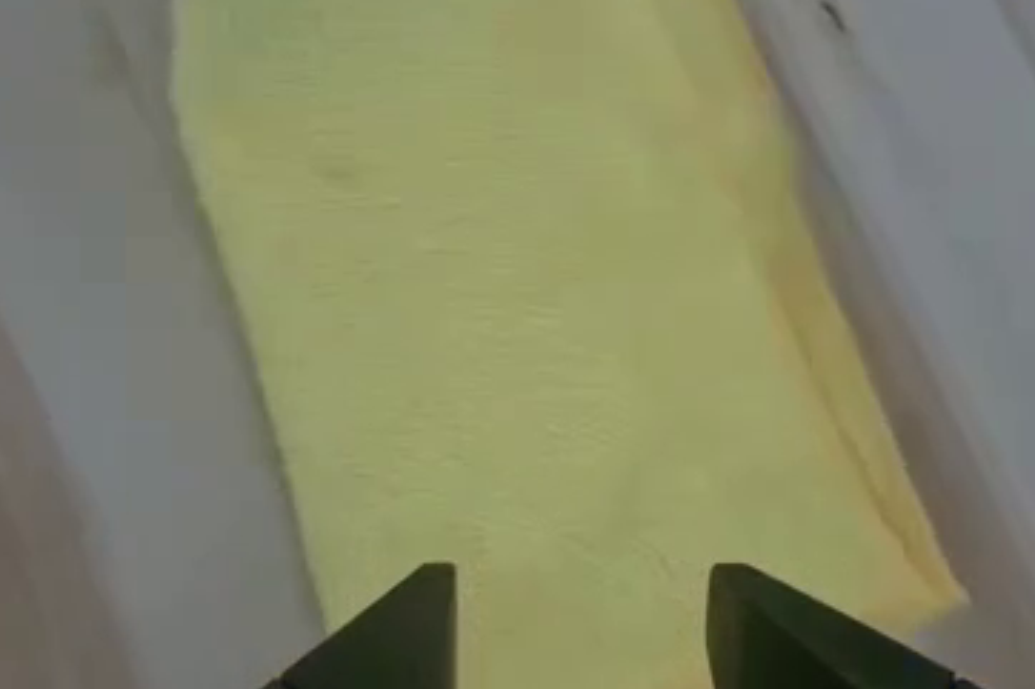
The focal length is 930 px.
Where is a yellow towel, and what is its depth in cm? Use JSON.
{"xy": [578, 413], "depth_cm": 23.0}
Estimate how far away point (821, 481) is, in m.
0.24
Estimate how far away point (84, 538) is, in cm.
21.2
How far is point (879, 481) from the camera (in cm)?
23.8
